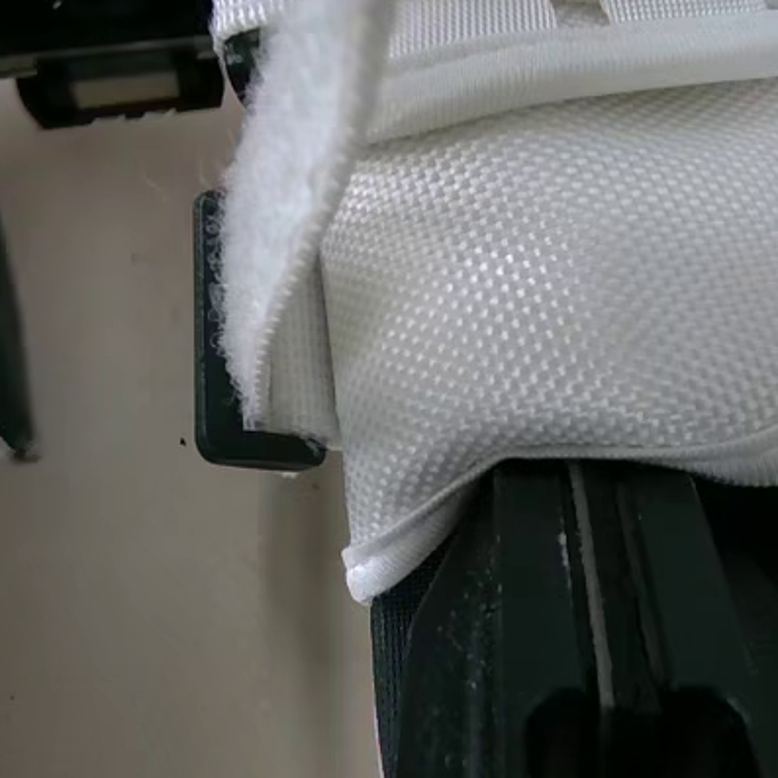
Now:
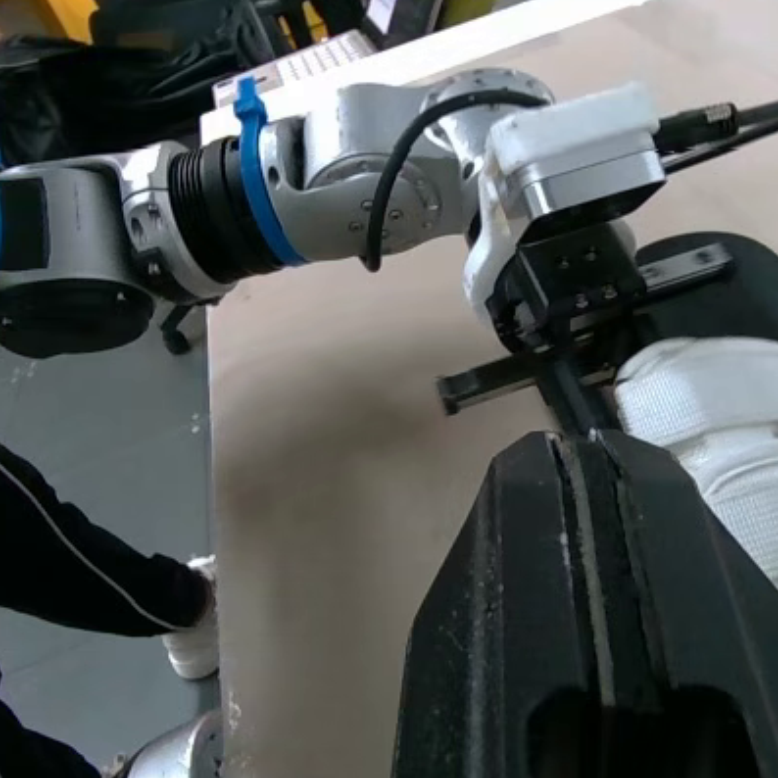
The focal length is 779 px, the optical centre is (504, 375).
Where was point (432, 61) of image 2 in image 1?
out of view
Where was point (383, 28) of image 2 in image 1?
out of view
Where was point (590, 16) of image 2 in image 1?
out of view
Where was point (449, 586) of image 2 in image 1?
on the gripper
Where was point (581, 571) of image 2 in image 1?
on the gripper
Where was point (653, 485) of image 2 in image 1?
on the gripper
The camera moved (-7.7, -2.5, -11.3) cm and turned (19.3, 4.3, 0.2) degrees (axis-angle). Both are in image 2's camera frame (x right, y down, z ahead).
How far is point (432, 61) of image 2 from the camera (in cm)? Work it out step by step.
In image 1: out of view, so can't triangulate
Depth by eye ≈ 70.3 cm
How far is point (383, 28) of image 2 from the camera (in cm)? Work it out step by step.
In image 1: out of view, so can't triangulate
Depth by eye ≈ 102.2 cm
